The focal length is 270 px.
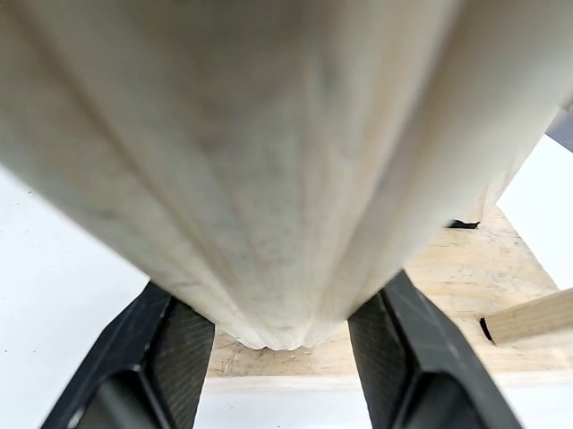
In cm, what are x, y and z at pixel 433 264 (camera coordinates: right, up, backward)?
(10.0, -2.2, -18.2)

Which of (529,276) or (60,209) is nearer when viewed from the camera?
(60,209)

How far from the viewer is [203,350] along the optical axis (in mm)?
77

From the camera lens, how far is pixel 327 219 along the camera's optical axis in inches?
1.84

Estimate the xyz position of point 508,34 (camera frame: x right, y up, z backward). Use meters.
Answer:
(0.024, 0.021, -0.029)

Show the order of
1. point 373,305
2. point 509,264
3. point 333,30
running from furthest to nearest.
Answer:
point 509,264 > point 373,305 > point 333,30

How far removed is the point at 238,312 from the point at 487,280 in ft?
0.580

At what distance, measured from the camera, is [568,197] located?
247 mm

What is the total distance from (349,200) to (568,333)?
146mm

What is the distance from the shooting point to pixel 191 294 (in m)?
0.065

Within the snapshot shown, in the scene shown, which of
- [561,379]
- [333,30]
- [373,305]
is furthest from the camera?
[561,379]

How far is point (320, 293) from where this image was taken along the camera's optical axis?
6.3 cm

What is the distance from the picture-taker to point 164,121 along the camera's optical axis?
1.36 inches

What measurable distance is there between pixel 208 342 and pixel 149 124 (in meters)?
0.065

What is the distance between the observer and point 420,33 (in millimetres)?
28

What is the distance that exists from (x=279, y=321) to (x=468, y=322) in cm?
13.6

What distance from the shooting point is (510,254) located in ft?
0.625

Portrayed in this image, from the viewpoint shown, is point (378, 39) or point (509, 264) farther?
point (509, 264)

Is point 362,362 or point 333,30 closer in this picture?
point 333,30

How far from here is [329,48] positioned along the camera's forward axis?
2.9 cm

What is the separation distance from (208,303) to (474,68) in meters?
0.066

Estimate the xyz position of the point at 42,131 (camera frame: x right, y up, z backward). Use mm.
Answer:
(-32, 13, -36)

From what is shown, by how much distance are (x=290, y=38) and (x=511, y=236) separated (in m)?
0.243
